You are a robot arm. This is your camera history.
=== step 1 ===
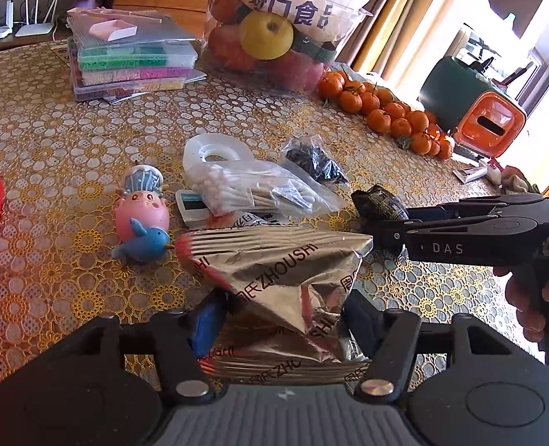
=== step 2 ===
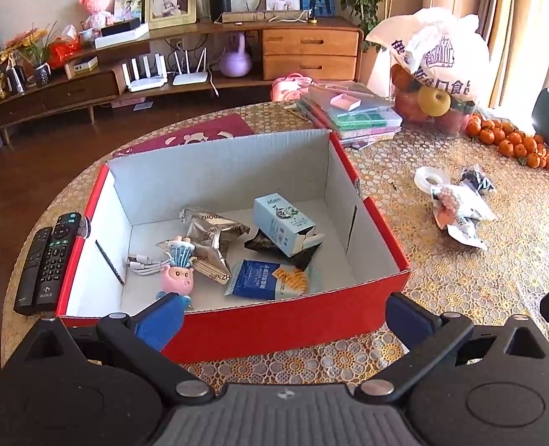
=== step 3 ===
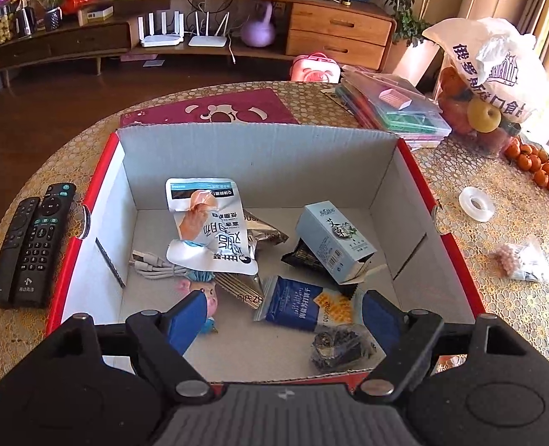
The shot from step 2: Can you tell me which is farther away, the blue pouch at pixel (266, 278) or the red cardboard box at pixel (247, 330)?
blue pouch
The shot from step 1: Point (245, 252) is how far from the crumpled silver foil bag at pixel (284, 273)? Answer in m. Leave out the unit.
0.021
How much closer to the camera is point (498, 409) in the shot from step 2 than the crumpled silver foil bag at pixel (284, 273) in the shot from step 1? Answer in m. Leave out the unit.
0.103
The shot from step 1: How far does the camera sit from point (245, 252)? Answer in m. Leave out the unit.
0.149
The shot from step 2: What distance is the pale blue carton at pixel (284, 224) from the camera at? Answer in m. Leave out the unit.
0.315
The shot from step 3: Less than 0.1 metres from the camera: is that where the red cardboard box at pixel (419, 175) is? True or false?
false
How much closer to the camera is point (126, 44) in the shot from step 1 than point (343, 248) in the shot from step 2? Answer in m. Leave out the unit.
0.103
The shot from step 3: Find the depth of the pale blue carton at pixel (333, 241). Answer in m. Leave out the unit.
0.258
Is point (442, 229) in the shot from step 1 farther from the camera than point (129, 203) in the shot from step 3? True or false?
false
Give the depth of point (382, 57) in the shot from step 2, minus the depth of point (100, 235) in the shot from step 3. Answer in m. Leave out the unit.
1.252
